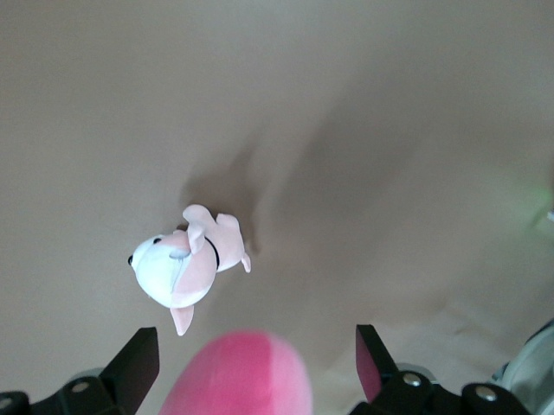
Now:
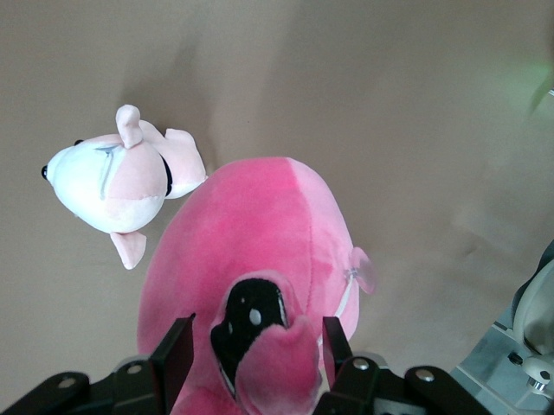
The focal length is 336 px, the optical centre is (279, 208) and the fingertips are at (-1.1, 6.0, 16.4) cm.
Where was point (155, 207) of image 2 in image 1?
[206, 290]
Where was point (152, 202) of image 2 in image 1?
[205, 290]
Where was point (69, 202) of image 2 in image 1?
[147, 289]
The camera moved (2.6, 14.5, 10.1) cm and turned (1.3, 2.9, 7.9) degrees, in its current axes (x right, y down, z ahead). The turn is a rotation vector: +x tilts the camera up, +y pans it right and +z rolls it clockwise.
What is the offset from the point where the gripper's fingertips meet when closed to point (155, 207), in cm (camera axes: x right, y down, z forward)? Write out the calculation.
Match in image 1: (206, 290)
Lens distortion: small
Corrected for the turn = (206, 290) rotated by (-1.3, -2.9, -7.9) degrees = (200, 310)
Parallax in y = 310 - 207 = 103 px
Pixels from centre = 310 - 208 = 102 px
Depth = (focal length × move down - pixels from centre × move ahead) / parallax = (336 × 14.5 - 102 × 10.1) / 103 = (4872 - 1030.2) / 103 = 3841.8 / 103 = 37.3 cm
Right of the camera = (x - centre x) × depth / focal length = (155 - 279) × 37.3 / 336 = -13.8 cm
Down from the camera = (y - centre y) × depth / focal length = (207 - 208) × 37.3 / 336 = -0.1 cm
Offset = (right, down, depth) - fingertips = (-13.8, -0.1, 37.3) - (-1.1, 6.0, 16.4) = (-12.7, -6.1, 20.9) cm
Would closing now pinch that exact spot? no
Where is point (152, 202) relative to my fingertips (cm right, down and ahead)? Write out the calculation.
Match in image 1: (205, 290)
Lens distortion: small
Corrected for the turn = (205, 290) rotated by (-1.3, -2.9, -7.9) degrees = (199, 310)
Parallax in y = 310 - 202 = 108 px
Pixels from centre = 310 - 208 = 102 px
Depth = (focal length × move down - pixels from centre × move ahead) / parallax = (336 × 14.5 - 102 × 10.1) / 108 = (4872 - 1030.2) / 108 = 3841.8 / 108 = 35.6 cm
Right of the camera = (x - centre x) × depth / focal length = (152 - 279) × 35.6 / 336 = -13.5 cm
Down from the camera = (y - centre y) × depth / focal length = (202 - 208) × 35.6 / 336 = -0.6 cm
Offset = (right, down, depth) - fingertips = (-13.5, -0.6, 35.6) - (-1.1, 6.0, 16.4) = (-12.4, -6.6, 19.2) cm
Would closing now pinch that exact spot? no
